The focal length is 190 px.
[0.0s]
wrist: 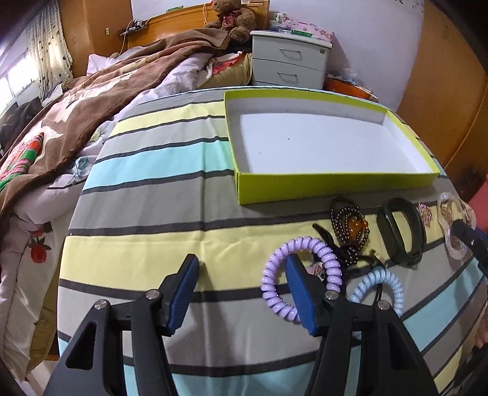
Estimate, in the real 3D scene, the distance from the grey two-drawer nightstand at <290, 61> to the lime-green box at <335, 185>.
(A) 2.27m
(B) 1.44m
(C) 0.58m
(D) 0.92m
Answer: (D) 0.92m
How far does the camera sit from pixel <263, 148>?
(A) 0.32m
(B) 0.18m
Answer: (B) 0.18m
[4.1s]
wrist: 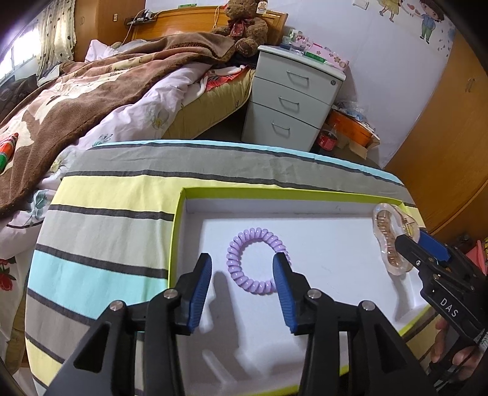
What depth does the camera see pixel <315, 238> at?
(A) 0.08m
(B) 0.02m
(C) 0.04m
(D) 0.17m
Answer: (D) 0.17m
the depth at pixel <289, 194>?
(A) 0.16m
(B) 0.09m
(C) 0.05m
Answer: (A) 0.16m
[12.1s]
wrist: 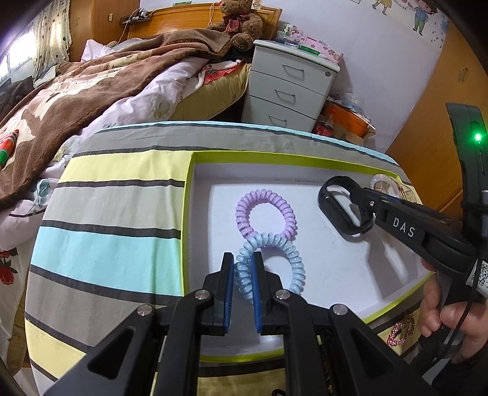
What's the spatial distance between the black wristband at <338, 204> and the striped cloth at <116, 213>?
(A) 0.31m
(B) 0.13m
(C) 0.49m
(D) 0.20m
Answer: (D) 0.20m
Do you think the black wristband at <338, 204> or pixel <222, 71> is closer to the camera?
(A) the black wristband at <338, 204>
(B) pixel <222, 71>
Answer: (A) the black wristband at <338, 204>
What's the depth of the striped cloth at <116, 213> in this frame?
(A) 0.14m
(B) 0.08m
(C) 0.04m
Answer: (A) 0.14m
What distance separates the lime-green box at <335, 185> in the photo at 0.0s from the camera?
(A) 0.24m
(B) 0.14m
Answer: (B) 0.14m
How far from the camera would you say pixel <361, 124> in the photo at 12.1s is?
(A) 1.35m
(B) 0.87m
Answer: (B) 0.87m
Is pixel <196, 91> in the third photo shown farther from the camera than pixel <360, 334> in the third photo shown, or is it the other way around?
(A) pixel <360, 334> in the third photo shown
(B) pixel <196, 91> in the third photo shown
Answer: (B) pixel <196, 91> in the third photo shown
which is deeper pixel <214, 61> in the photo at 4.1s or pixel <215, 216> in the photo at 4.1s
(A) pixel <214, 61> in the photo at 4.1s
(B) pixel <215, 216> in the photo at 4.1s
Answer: (A) pixel <214, 61> in the photo at 4.1s
